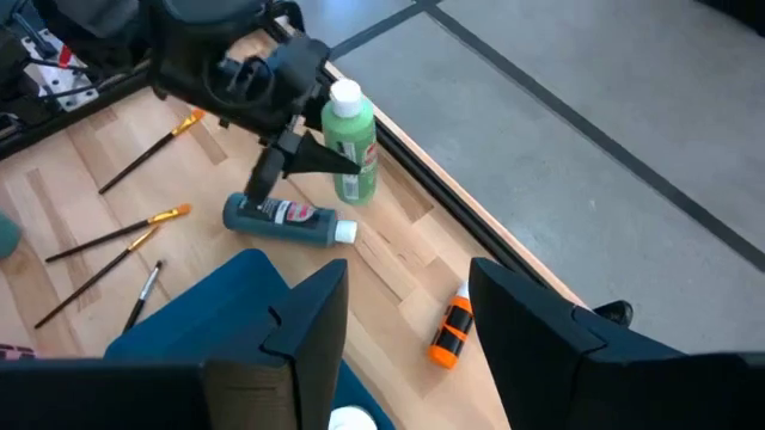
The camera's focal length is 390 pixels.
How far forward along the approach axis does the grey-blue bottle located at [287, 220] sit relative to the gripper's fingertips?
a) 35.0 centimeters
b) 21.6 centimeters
a
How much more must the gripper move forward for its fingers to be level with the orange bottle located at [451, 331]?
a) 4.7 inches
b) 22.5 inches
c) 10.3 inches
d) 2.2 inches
c
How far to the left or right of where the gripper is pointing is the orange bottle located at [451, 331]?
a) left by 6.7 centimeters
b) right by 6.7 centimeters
b
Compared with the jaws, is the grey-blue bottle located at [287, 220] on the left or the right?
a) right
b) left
b
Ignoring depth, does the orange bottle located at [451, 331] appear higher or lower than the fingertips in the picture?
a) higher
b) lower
b
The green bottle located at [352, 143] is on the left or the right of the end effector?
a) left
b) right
a
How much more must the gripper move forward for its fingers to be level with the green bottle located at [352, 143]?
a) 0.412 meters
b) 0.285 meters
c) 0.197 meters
b
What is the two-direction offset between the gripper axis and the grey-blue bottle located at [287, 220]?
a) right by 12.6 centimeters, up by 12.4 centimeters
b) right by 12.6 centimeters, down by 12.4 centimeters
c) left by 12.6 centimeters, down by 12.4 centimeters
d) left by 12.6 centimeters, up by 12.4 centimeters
c
